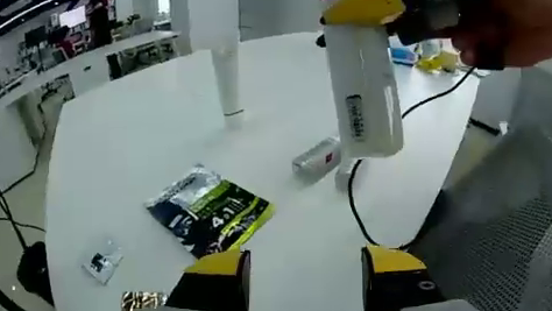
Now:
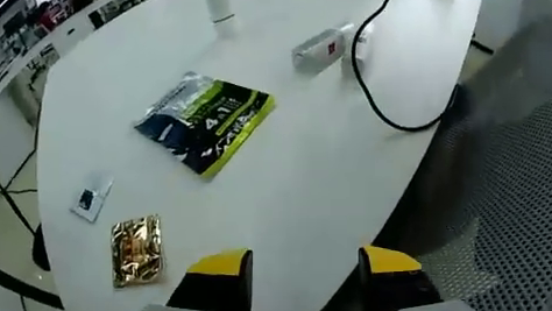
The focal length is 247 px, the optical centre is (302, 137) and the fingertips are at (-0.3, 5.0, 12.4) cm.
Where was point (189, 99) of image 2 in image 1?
[198, 193]
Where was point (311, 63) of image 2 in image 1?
[308, 174]
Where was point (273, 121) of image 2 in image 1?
[271, 226]
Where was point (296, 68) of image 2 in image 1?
[295, 174]
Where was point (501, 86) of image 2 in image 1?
[480, 193]
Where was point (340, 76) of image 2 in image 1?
[334, 187]
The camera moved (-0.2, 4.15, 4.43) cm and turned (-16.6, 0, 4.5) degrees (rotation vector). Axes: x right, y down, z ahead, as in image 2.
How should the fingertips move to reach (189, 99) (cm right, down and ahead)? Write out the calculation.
In image 1: (198, 193)
Lens distortion: too large to triangulate
Depth ≈ 28.2 cm
Right of the camera ≈ -14.1 cm
Down from the camera ≈ -4.7 cm
From the fingertips = (right, down, depth) − fingertips = (-14.1, -4.7, 28.2) − (-0.3, 5.0, 12.4) = (-13.8, -9.7, 15.8) cm
If I closed now, would that point be between the fingertips? no
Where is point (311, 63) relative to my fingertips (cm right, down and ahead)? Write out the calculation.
In image 1: (308, 174)
Lens distortion: too large to triangulate
Depth ≈ 30.7 cm
Right of the camera ≈ 1.2 cm
Down from the camera ≈ -9.5 cm
From the fingertips = (right, down, depth) − fingertips = (1.2, -9.5, 30.7) − (-0.3, 5.0, 12.4) = (1.5, -14.5, 18.3) cm
If I closed now, would that point be between the fingertips? no
